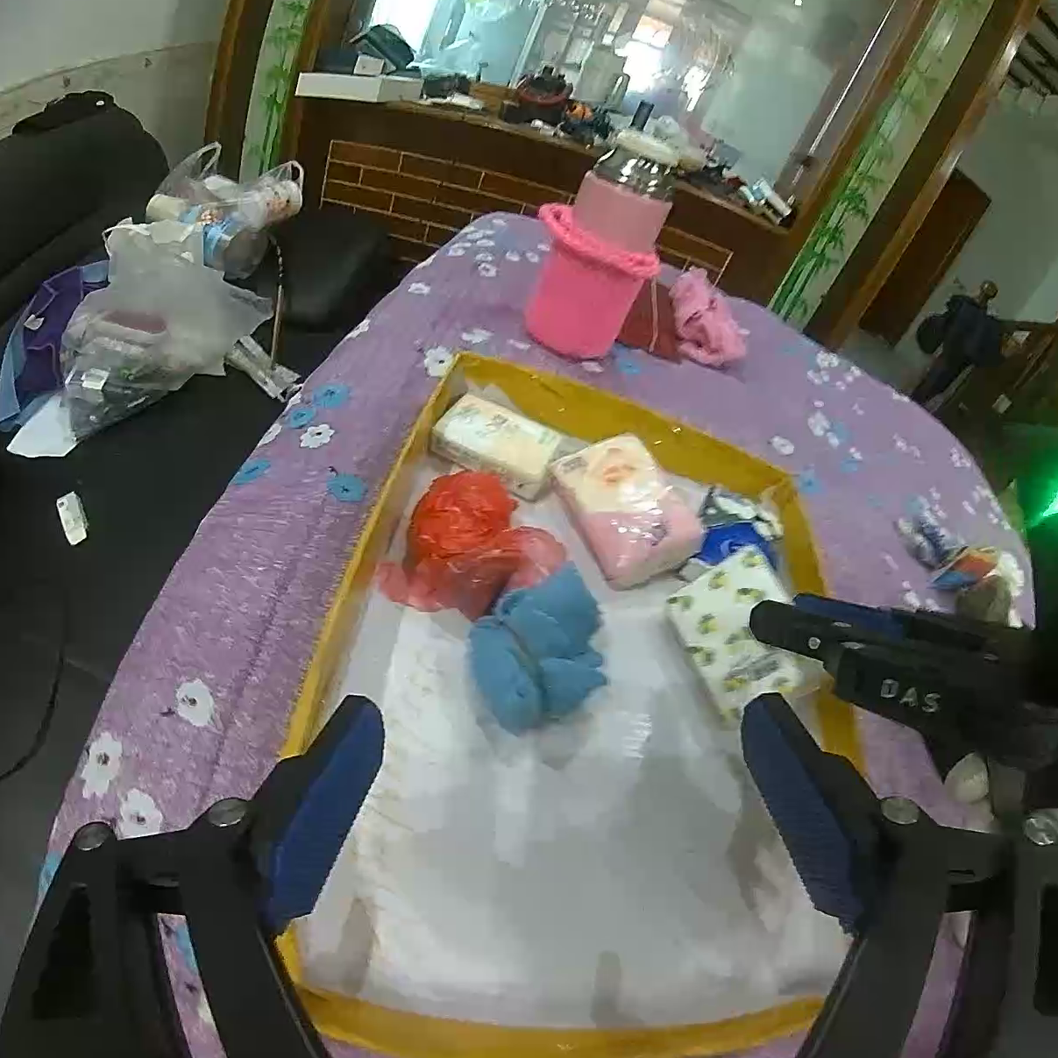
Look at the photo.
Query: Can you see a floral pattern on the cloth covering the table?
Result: Yes, there is one.
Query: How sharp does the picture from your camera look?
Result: The picture is somewhat soft and grainy, with little fine detail in the background.
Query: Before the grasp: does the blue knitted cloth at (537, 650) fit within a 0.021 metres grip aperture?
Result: No.
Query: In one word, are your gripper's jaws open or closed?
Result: Open
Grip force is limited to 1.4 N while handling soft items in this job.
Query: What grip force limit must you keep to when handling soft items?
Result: You must keep the grip force to no more than 1.4 N.
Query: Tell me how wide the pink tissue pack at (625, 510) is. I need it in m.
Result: 0.054
